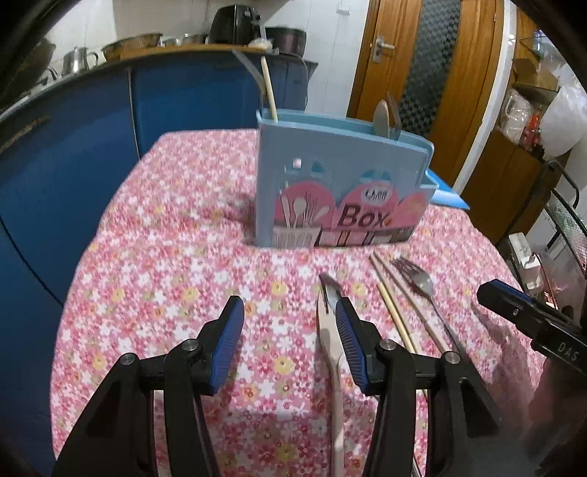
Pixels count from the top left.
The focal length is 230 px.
Point [363, 375] — depth? Use mm. A rough figure will do.
66 millimeters.
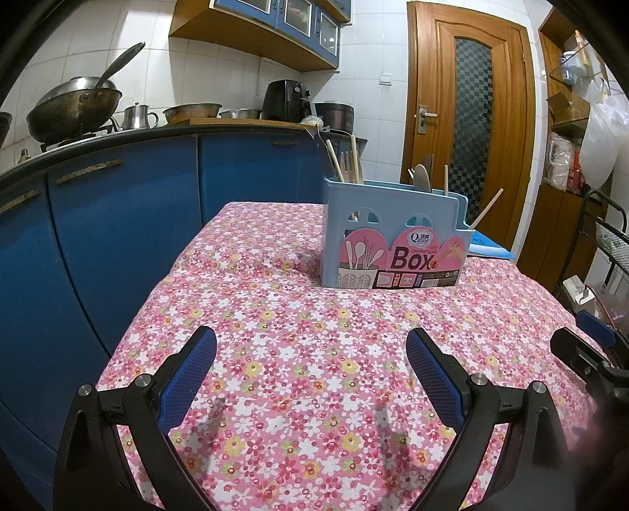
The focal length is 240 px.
Point [298, 160] — depth? Use mm. A rough figure will do.
904 millimeters.
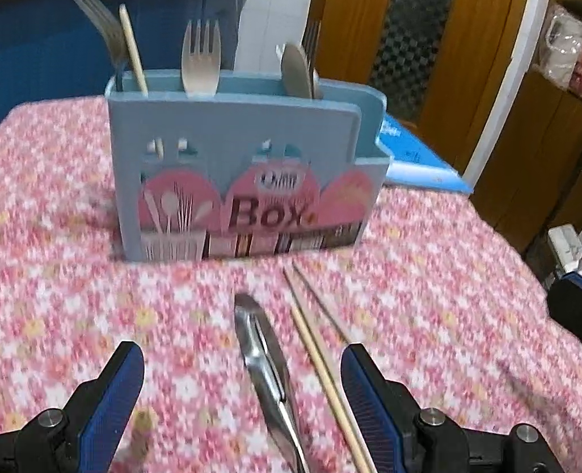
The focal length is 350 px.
Point [252, 16] — depth? Use mm. A rough figure will do.
1311 millimeters.
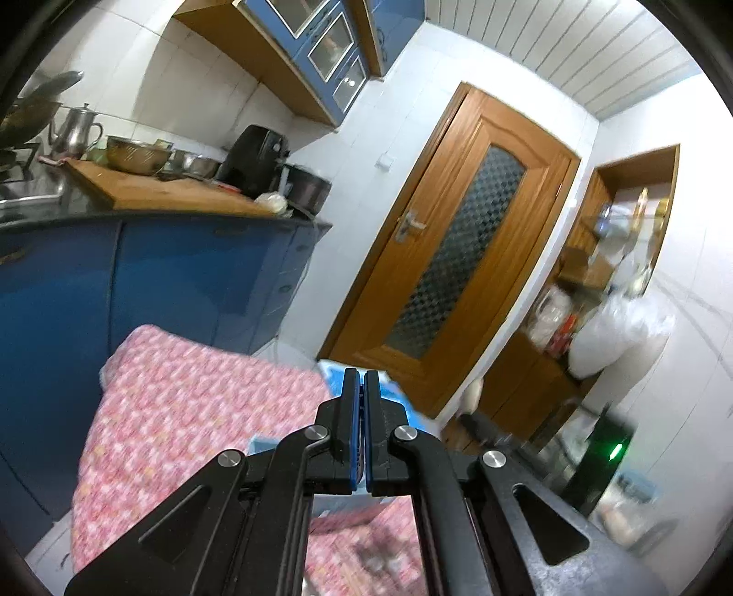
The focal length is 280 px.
Point [476, 328] — depth? Use mm. A rough figure will do.
1530 millimeters.
